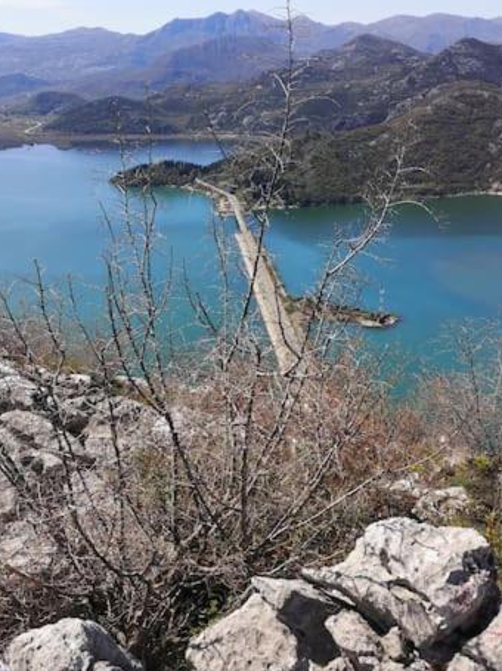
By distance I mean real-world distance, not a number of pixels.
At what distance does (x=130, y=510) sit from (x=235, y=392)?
1.15 m

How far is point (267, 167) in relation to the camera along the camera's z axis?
5303mm

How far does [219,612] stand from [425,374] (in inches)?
670

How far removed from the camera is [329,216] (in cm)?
6364

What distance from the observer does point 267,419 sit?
23.7 feet

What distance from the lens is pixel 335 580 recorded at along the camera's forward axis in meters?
4.26

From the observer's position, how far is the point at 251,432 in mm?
5202

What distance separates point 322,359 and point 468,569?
10.4 feet

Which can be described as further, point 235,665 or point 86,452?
point 86,452

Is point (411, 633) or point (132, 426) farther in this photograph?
point (132, 426)

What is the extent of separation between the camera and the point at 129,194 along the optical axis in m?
5.55

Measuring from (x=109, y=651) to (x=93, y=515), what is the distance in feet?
4.42

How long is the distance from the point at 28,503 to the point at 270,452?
1710 millimetres

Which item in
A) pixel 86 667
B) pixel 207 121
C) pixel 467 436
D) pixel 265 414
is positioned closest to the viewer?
pixel 86 667

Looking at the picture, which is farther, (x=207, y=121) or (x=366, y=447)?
(x=366, y=447)

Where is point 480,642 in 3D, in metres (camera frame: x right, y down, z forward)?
(1.15, 1.53, 3.71)

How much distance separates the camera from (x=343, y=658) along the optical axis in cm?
406

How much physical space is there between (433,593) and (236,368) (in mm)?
3596

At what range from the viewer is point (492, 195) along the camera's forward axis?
73.5m

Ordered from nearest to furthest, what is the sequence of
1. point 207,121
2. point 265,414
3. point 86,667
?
point 86,667 → point 207,121 → point 265,414

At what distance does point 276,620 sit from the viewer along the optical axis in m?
4.24

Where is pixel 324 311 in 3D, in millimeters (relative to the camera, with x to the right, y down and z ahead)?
(564, -192, 5530)

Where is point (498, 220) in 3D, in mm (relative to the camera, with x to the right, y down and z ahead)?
(22167, -10299, 63949)
